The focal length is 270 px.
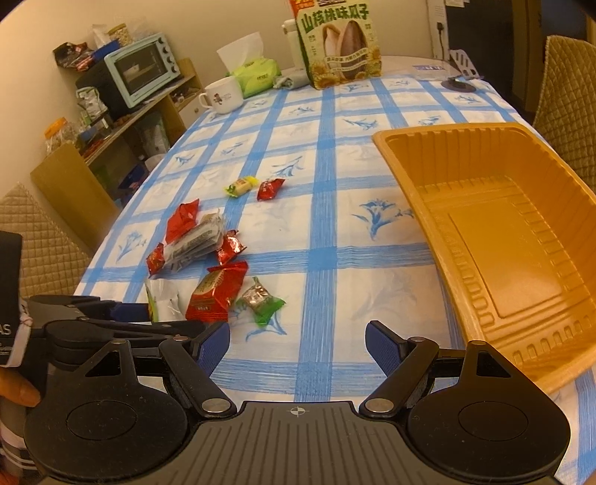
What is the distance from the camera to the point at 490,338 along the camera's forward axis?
17.3 centimetres

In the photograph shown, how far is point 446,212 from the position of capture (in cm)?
26.0

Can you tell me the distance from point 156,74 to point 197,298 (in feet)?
4.542

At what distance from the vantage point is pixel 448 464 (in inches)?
1.38

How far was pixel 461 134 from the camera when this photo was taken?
248mm

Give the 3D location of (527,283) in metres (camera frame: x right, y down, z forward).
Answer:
(0.209, 0.023, 0.188)

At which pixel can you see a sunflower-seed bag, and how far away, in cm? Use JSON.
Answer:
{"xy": [340, 42], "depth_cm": 49.7}

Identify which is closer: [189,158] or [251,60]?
[189,158]

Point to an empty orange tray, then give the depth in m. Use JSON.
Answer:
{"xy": [502, 239], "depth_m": 0.223}

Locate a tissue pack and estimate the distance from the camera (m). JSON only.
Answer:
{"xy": [253, 72], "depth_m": 0.641}

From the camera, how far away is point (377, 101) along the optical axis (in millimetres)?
472

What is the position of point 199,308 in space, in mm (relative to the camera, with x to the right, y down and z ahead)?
(-85, 44, 232)

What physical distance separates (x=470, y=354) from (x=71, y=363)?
194mm

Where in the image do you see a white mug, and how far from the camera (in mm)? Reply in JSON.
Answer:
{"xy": [221, 97], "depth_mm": 587}

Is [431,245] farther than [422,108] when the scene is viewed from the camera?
No

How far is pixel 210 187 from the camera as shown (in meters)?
0.405

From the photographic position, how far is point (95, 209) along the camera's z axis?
2.686ft

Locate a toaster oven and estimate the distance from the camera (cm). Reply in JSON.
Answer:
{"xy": [142, 72], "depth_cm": 95.7}

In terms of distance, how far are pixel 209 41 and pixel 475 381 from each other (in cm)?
158.5

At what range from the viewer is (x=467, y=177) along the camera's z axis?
0.278 metres

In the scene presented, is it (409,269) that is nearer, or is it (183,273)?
(409,269)

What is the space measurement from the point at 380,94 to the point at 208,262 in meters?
0.486
